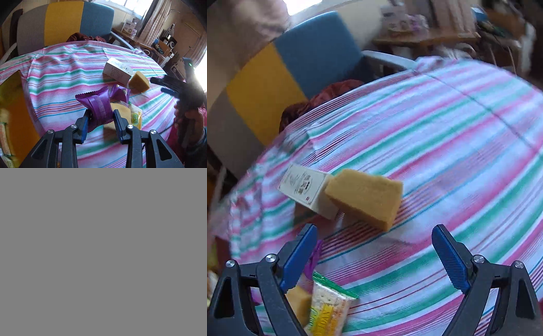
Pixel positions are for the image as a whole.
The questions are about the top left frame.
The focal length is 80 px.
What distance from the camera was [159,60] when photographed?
1.561 meters

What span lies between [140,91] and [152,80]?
0.102 metres

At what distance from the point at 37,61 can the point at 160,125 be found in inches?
21.41

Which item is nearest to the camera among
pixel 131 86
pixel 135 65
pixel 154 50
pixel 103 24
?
pixel 131 86

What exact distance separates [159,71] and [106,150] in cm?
63.4

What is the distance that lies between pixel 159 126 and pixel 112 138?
193 millimetres

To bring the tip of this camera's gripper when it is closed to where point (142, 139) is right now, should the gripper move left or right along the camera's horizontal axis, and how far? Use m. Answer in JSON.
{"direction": "right", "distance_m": 0.039}

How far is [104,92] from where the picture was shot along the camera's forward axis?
11.3 centimetres

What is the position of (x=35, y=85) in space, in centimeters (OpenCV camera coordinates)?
(-20.3, -1.3, 18.4)

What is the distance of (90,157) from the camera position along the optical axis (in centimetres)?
12.2

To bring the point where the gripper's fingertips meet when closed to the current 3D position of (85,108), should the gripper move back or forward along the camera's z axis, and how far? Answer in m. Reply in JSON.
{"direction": "forward", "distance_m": 0.056}

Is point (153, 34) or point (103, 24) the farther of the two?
point (153, 34)

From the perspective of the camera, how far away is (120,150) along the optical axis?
0.146 metres

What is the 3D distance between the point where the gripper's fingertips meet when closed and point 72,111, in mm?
85

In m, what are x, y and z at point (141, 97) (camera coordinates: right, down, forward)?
(0.148, 0.028, 0.271)

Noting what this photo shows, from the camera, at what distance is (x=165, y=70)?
187.3 cm

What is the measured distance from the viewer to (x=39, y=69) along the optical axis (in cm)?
22.0

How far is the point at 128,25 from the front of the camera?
0.809 meters

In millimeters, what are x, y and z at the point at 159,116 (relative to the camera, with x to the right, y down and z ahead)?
(222, 103, 237)

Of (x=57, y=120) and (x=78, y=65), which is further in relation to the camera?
(x=78, y=65)

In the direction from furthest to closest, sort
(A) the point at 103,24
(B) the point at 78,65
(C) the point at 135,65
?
(A) the point at 103,24 → (C) the point at 135,65 → (B) the point at 78,65

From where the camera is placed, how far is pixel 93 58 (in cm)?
32.2

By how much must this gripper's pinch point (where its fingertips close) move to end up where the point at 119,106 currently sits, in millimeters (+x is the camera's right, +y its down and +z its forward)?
(43, 5, 53)

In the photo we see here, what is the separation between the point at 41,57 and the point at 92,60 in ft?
0.748

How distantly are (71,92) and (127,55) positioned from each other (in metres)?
0.413

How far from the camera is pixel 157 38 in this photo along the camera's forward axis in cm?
128.6

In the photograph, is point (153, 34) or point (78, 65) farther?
point (153, 34)
